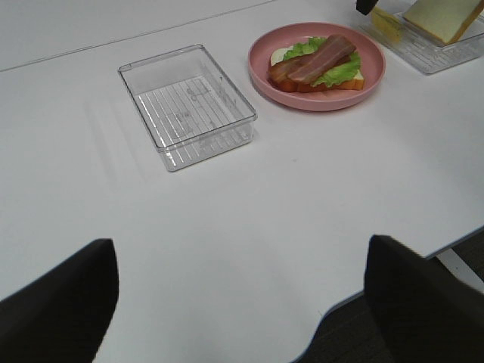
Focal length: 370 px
**Question:** Please work out how wide the sandwich at pixel column 318, row 64 is.
**Answer:** approximately 13.5 cm

**Question:** width of the bacon strip at pixel column 336, row 47?
**Answer:** approximately 3.3 cm

**Question:** distance from camera to the bacon strip at pixel column 336, row 47?
**Answer:** approximately 56.2 cm

**Question:** What is the depth value of the sandwich at pixel column 318, row 64?
**Answer:** approximately 54.9 cm

**Question:** Along the viewing direction, how far away is the plate?
**Answer:** approximately 63.4 cm

